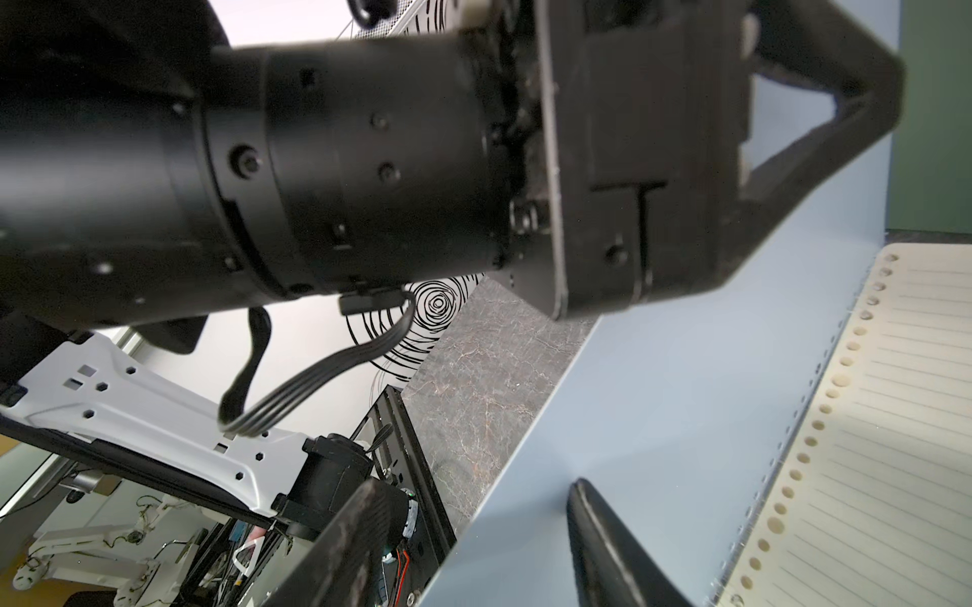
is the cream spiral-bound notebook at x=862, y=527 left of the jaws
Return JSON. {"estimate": false}
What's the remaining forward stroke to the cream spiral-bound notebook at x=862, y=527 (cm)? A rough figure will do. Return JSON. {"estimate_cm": 4}
